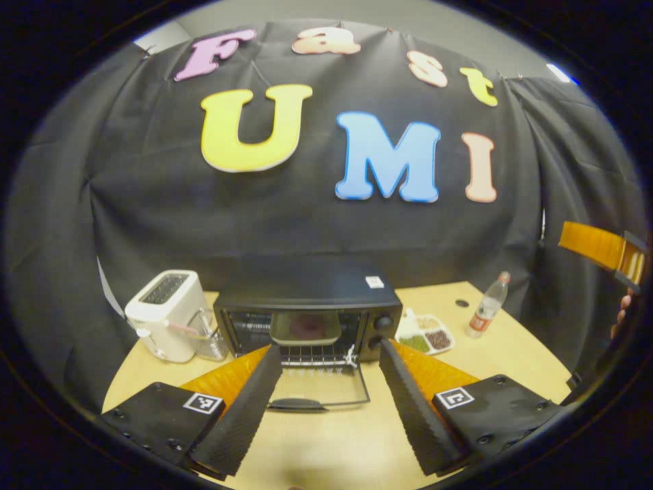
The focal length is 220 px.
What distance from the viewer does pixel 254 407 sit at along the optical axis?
7.3cm

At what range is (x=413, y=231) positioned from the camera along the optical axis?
0.706 metres

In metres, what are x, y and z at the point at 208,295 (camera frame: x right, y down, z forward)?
(-0.436, 0.211, 0.698)

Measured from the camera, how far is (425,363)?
10.0cm

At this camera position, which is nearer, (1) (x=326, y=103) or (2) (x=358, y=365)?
(2) (x=358, y=365)

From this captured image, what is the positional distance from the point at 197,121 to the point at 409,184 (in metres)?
0.727

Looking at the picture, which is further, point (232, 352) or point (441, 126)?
point (441, 126)

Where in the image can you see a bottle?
[488, 305]

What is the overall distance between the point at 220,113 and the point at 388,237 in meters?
0.716

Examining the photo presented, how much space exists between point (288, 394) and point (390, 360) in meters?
0.354

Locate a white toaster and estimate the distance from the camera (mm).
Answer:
(166, 316), 334 mm

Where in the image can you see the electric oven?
(307, 320)

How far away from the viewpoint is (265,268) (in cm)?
50.9

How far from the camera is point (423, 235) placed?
0.715 meters

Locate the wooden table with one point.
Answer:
(337, 442)

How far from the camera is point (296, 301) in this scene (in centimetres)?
37.1

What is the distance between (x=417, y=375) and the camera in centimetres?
8.8

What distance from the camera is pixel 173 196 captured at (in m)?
0.566

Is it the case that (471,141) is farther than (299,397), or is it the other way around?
(471,141)

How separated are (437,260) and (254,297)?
2.245ft

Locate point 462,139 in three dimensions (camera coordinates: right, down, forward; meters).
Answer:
(0.499, -0.442, 0.594)
